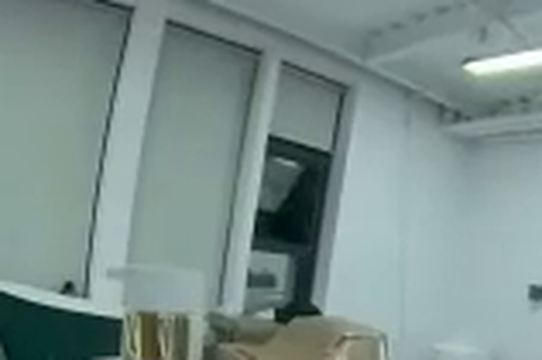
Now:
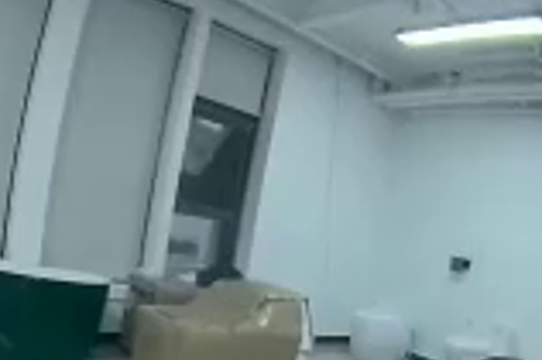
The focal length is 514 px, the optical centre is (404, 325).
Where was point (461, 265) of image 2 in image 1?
[540, 294]
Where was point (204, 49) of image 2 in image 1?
[274, 89]
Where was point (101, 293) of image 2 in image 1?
[182, 331]
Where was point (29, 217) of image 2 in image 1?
[110, 258]
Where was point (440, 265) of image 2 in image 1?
[519, 294]
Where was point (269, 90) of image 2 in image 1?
[340, 126]
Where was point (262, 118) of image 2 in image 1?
[334, 154]
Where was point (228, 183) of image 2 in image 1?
[303, 219]
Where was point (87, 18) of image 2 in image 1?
[158, 64]
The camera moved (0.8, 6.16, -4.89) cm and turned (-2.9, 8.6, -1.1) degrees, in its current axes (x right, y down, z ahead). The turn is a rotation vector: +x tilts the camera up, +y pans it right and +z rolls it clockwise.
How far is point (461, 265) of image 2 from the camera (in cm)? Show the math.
Same point in image 1: (540, 294)
Lens distortion: small
Corrected for the turn = (540, 294) rotated by (2.9, -8.6, 1.1) degrees = (461, 271)
Shift in y = 271 − 265 = 6 px, too small to triangulate
Depth by eye ≈ 456.6 cm
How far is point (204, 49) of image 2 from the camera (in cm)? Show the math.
Same point in image 1: (274, 89)
Lens distortion: too large to triangulate
Depth by eye ≈ 352.5 cm
